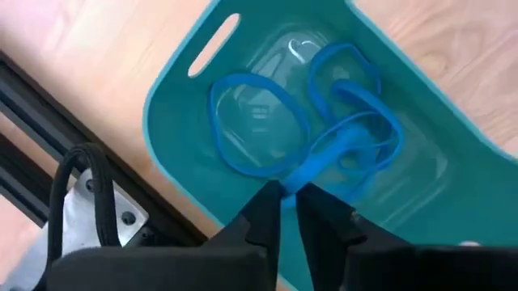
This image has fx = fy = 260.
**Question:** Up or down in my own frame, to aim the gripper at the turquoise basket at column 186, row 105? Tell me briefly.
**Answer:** Move up.

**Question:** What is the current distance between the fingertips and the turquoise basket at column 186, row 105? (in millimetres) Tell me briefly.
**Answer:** 64 millimetres from the fingertips.

